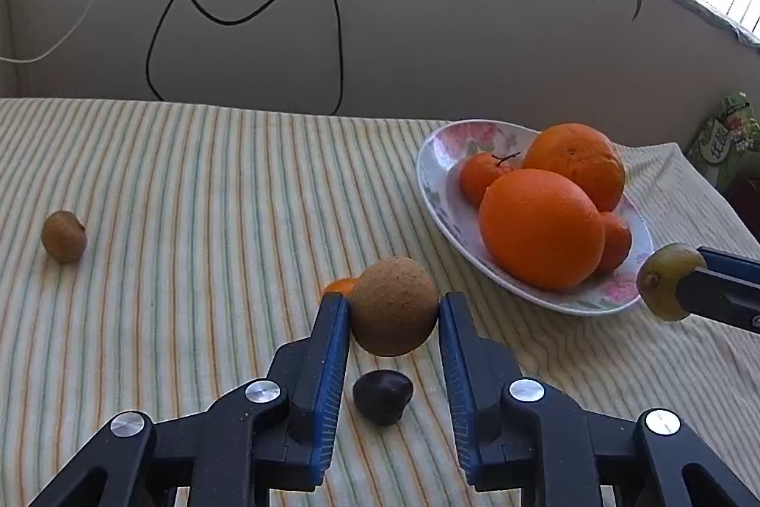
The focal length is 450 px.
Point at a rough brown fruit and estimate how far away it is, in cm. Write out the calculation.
Pixel: (394, 306)
Opposite edges: (387, 258), (401, 355)
Apparent size = √((401 - 387)² + (355 - 258)²) = 98 px
Actual size ≈ 2.7 cm
Depth = focal length × actual size / apparent size = 450 × 2.7 / 98 = 12.4 cm
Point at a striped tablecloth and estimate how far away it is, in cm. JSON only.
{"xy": [110, 289], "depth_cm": 18.7}
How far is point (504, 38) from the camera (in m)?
0.554
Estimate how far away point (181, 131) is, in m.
0.284
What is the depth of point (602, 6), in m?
0.551
